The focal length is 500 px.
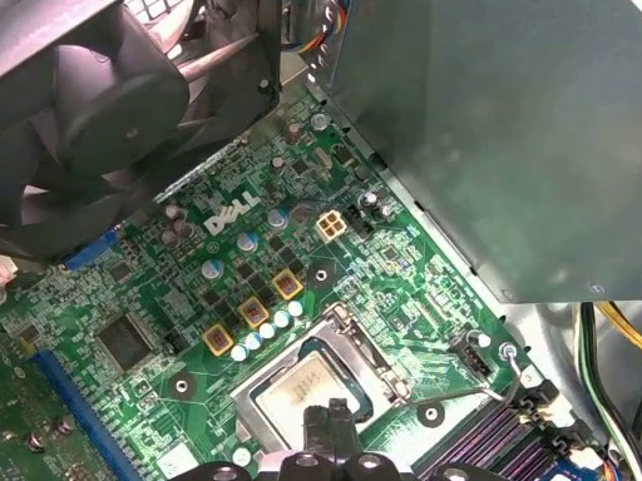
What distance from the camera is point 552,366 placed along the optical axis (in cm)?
23.1

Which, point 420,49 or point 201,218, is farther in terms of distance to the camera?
point 201,218

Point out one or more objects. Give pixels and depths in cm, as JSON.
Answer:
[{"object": "cpu", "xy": [289, 395], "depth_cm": 20.4}, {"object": "black fan", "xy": [87, 87], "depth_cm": 10.5}]

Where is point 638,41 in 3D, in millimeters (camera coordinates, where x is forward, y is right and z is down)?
(93, 59, -37)

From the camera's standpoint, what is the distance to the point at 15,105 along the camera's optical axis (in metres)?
0.098

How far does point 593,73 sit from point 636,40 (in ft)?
0.042

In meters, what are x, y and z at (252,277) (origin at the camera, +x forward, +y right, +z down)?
(0.215, -0.030, 0.016)

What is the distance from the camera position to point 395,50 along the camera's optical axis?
0.539 ft

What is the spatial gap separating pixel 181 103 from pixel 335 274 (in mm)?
113

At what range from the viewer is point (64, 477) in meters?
0.158

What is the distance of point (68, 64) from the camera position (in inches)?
4.04

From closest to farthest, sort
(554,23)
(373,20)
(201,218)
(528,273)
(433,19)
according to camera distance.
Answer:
1. (554,23)
2. (433,19)
3. (373,20)
4. (528,273)
5. (201,218)

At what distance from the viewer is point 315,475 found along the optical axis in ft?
0.338

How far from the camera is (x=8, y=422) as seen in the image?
151 millimetres

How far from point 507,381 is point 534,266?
63 mm

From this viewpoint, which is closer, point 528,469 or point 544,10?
point 544,10

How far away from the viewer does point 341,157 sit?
0.741 feet

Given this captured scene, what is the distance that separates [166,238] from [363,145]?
0.101m
